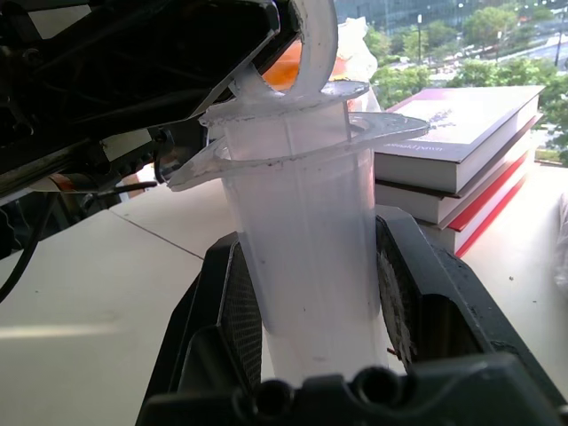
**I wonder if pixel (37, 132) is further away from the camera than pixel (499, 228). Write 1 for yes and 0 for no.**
0

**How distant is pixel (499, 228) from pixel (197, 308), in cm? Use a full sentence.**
The vector from pixel (197, 308) to pixel (499, 228) has a length of 40.2 centimetres.

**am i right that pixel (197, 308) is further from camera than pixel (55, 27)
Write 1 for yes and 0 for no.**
0

